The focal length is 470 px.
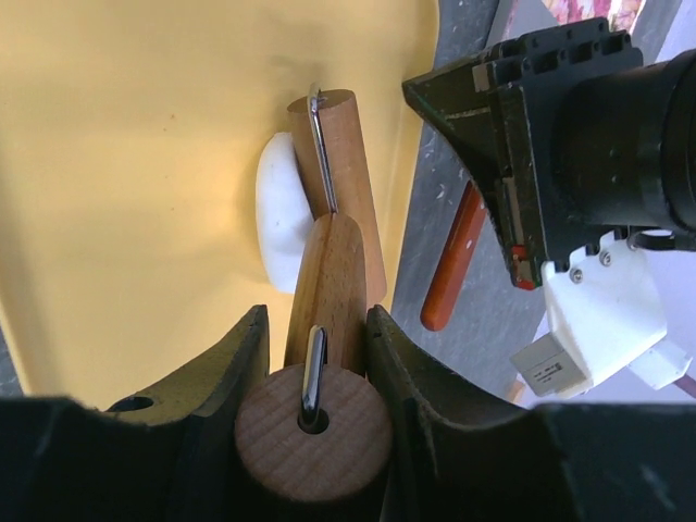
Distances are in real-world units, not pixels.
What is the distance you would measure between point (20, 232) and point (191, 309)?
8.7cm

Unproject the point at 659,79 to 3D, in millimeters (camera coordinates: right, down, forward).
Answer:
(98, -57, 154)

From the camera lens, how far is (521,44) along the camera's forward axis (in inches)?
7.00

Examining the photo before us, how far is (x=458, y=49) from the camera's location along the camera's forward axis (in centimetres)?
29.0

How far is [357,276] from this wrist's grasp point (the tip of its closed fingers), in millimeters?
19

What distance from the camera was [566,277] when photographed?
7.71 inches

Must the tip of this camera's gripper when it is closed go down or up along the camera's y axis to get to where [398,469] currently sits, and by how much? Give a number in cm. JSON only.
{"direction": "down", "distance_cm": 2.0}

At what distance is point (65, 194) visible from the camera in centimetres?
16.3

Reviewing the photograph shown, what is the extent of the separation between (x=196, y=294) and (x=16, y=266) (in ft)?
0.259

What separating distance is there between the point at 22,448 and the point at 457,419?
0.052m

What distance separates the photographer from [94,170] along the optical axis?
167 mm

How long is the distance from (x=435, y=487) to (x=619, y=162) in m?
0.141

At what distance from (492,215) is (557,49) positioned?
2.89 inches

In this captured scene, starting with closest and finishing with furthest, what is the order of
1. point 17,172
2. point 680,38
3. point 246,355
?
point 246,355 < point 17,172 < point 680,38

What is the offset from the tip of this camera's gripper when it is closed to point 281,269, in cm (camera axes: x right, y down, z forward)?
(-2.2, -1.3, 7.7)

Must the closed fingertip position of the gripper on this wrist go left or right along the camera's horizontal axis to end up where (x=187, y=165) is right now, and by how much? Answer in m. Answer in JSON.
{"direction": "left", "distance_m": 0.056}

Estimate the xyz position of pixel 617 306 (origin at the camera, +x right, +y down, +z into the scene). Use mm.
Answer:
(113, 19, 204)

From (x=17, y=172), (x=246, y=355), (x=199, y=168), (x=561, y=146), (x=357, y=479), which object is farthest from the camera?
(x=199, y=168)

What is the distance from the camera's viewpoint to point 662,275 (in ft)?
1.980

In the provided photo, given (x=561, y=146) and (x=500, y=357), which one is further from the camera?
(x=500, y=357)

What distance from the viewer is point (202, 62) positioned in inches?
7.03

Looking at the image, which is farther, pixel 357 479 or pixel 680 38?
pixel 680 38

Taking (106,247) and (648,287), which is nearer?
(106,247)

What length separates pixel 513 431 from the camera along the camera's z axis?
41 millimetres

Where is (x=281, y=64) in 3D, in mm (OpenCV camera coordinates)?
(-29, -86, 204)

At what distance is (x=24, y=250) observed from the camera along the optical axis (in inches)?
6.33

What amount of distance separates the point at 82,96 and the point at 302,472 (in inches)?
5.67
